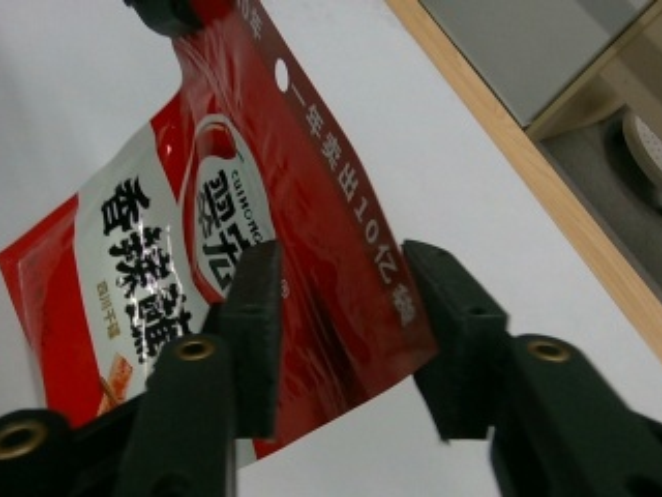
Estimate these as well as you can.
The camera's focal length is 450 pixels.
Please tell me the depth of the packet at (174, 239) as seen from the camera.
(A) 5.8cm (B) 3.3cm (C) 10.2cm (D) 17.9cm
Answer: (D)
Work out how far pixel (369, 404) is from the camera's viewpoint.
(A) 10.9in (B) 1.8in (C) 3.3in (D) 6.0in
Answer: (A)
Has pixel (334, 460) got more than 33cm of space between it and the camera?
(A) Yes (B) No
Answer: (B)
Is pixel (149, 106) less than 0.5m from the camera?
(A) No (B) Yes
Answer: (B)
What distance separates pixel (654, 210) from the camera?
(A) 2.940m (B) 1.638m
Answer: (B)
